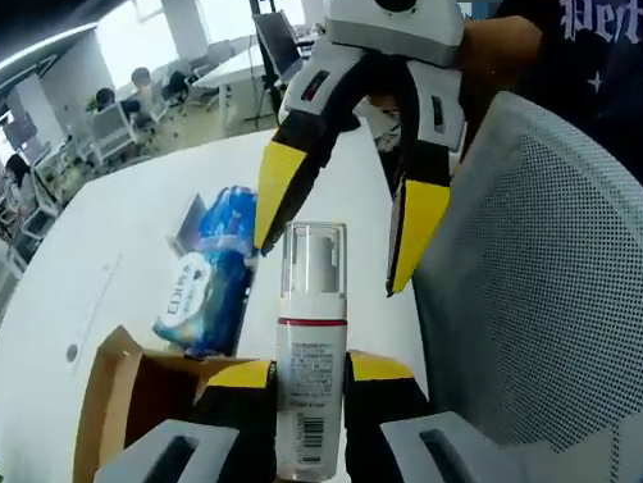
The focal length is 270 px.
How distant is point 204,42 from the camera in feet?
11.27

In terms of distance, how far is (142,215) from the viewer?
0.56 meters

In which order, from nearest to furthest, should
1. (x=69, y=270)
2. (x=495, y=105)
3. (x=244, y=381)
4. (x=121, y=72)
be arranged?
(x=244, y=381) → (x=495, y=105) → (x=69, y=270) → (x=121, y=72)

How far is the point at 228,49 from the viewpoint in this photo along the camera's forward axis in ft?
11.28

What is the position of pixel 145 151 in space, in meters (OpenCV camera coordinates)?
(-2.088, -1.080, 2.625)

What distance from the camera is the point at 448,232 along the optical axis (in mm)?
305

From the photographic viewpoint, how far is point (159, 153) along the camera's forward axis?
260.7 centimetres

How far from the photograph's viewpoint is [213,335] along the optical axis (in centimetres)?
29.6

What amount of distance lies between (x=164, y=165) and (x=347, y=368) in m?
0.85

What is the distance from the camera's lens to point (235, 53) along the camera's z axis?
11.479ft

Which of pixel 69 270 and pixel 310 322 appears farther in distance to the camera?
pixel 69 270

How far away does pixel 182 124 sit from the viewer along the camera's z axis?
3178mm

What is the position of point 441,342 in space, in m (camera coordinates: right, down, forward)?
(0.151, 0.125, 0.299)

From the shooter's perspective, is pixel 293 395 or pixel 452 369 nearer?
pixel 293 395

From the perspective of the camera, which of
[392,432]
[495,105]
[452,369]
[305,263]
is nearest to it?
[392,432]

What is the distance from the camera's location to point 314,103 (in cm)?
12.0

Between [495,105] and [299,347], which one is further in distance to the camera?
[495,105]

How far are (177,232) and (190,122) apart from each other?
3.59m

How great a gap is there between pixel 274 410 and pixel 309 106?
13.3 centimetres

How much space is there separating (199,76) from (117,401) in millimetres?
4495

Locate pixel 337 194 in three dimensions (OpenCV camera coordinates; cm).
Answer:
(3.0, -8.8, 50.0)

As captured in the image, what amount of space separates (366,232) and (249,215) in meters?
0.19

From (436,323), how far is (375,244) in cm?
15.2
